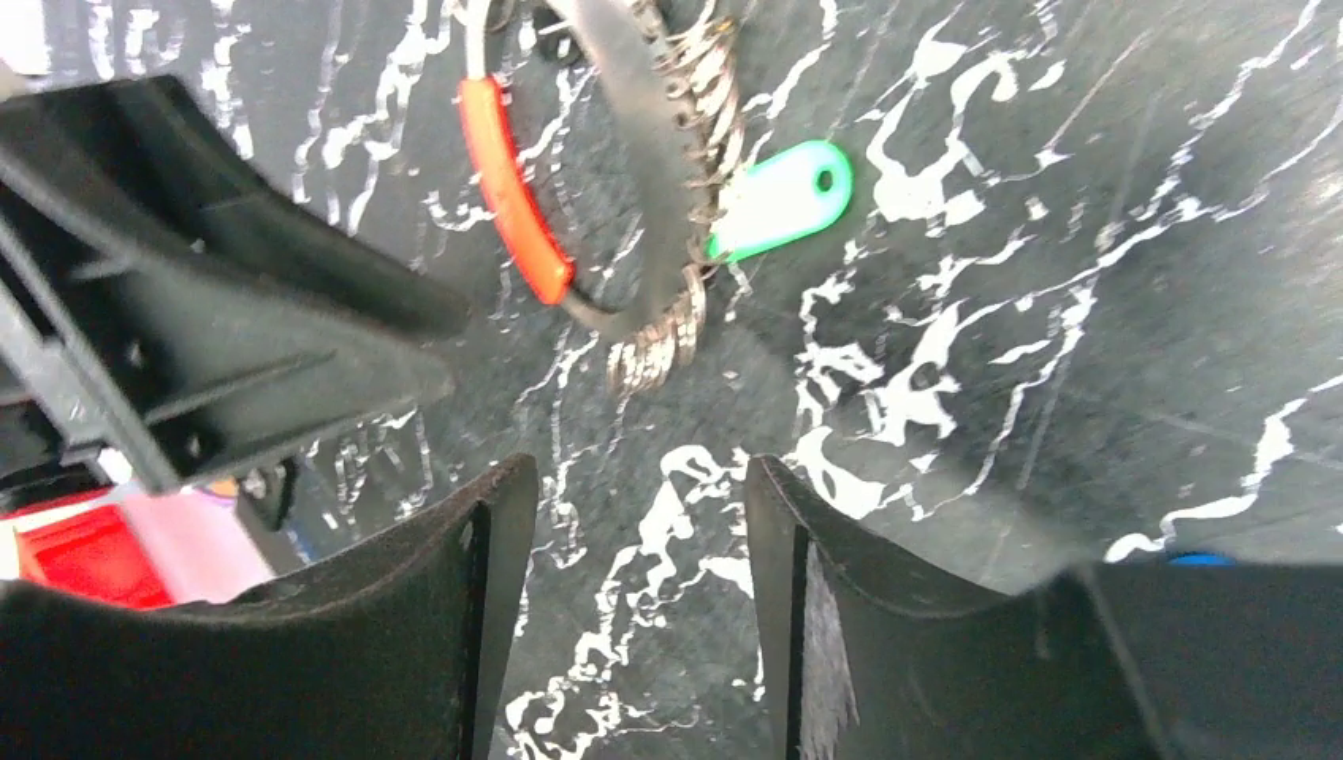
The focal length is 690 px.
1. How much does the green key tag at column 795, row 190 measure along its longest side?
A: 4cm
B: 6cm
A
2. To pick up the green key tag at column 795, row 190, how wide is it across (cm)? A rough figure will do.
2cm.
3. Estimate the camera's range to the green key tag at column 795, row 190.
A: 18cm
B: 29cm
A
